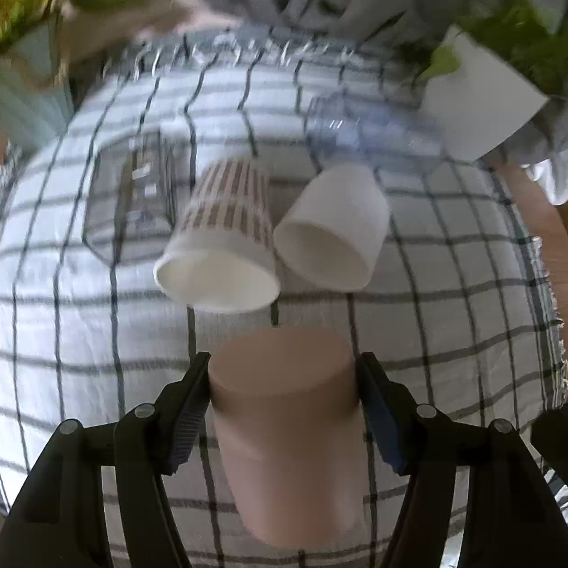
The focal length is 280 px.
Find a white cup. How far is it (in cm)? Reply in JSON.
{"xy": [332, 235], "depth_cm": 14.9}
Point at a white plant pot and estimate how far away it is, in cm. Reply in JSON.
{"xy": [480, 104], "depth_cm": 19.3}
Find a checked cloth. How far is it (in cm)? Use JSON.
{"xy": [65, 335], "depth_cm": 16.5}
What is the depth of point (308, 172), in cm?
23.4
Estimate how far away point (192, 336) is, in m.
0.18
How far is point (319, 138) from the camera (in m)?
0.24
